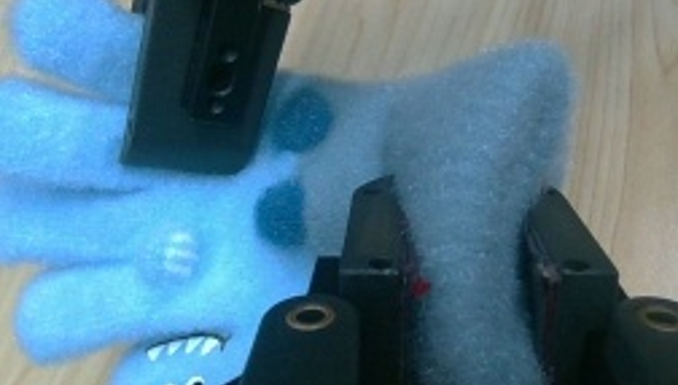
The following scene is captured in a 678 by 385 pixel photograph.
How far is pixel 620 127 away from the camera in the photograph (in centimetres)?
19.8

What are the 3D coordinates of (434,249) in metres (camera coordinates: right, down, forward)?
(0.014, 0.008, 0.085)

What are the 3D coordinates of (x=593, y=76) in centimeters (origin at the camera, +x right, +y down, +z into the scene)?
(9.5, -4.3, 21.0)

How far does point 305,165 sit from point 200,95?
0.024m

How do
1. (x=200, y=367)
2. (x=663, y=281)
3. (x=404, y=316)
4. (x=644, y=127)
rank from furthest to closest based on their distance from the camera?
(x=644, y=127) > (x=663, y=281) > (x=200, y=367) > (x=404, y=316)

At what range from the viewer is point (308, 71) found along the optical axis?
26.2 centimetres

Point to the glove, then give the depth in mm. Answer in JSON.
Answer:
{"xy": [98, 219], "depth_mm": 128}

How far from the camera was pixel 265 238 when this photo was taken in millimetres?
103

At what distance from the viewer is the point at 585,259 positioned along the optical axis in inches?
2.87

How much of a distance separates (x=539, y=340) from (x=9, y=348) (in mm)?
249

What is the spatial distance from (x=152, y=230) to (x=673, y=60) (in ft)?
0.607

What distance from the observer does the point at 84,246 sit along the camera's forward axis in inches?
5.07

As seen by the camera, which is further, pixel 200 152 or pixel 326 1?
pixel 326 1

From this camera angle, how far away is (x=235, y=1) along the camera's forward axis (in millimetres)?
99

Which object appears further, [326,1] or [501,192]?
[326,1]

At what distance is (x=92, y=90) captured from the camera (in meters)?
0.123

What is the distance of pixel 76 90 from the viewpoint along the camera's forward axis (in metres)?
0.124
